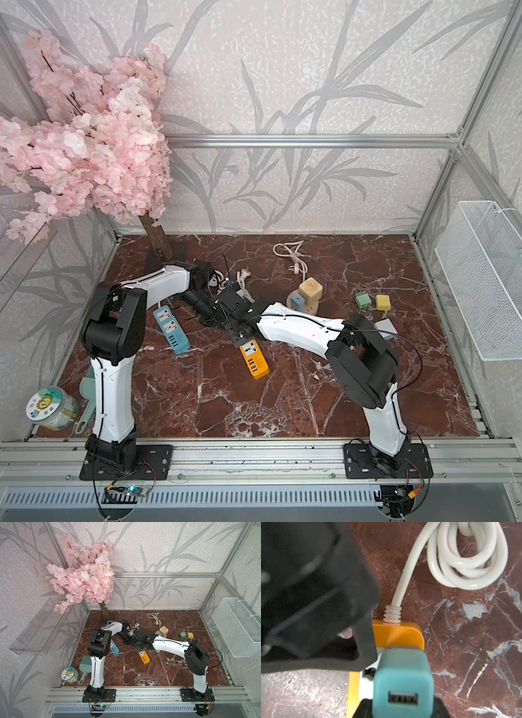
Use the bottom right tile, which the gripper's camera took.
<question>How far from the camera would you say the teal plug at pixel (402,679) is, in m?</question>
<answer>The camera is 0.084 m from the teal plug at pixel (402,679).</answer>
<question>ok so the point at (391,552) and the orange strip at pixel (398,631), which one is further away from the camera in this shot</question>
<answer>The point at (391,552), by depth.</answer>
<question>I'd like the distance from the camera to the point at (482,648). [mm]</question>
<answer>166 mm or so.</answer>
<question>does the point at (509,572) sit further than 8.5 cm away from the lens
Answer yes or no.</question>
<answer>yes</answer>
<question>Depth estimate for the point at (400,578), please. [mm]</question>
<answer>Its depth is about 147 mm.</answer>
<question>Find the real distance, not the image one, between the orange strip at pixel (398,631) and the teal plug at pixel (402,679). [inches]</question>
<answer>It comes to 1.8 in.</answer>
